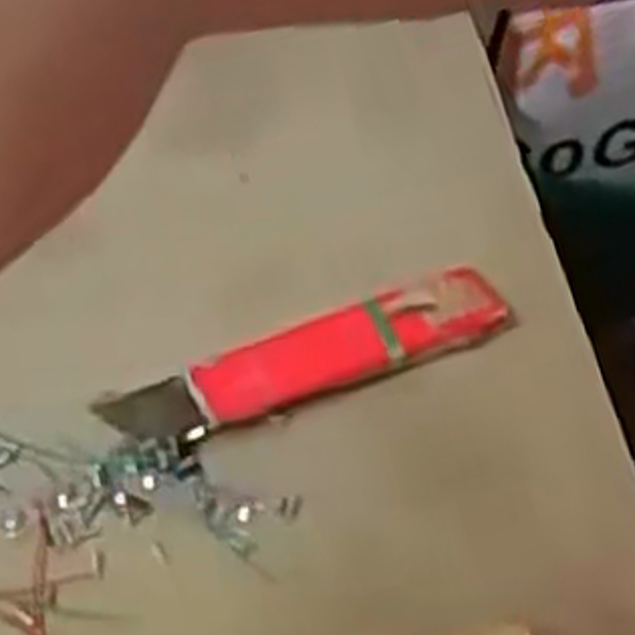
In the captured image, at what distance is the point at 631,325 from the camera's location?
0.951 meters

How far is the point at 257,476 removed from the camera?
359mm

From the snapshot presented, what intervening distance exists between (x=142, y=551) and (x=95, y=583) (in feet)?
0.048

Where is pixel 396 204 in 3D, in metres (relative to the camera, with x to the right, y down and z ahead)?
(0.024, -0.034, 0.441)

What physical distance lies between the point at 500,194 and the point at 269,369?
0.103 metres

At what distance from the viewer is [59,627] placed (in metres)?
0.333

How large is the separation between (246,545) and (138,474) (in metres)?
0.034

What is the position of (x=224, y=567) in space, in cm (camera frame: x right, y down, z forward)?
(-2.2, 5.9, 34.2)

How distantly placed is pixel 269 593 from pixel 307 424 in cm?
5.0

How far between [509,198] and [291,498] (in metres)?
0.128

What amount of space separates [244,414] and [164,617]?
57 mm

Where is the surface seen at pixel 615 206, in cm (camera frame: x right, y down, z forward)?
(18.5, -6.9, 90.7)

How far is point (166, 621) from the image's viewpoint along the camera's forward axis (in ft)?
1.092

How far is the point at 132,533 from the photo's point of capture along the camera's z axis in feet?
1.153

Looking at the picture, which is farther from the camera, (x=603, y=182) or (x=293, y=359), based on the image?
(x=603, y=182)

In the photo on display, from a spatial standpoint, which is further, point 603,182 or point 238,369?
point 603,182

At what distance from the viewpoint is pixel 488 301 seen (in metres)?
0.381

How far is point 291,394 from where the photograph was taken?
0.366 m

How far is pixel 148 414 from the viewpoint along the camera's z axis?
1.195ft

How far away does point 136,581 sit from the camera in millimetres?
341
